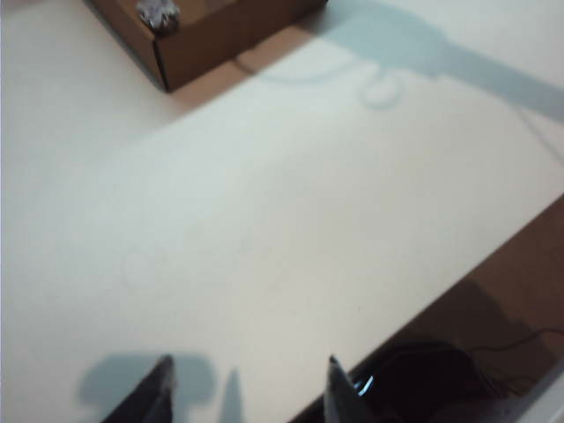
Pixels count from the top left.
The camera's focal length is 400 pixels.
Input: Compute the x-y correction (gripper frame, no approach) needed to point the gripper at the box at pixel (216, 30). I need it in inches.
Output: left by 2 inches, then up by 2 inches
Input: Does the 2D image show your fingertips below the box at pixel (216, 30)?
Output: yes
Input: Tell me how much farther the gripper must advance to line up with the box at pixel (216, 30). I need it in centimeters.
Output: 32 centimeters
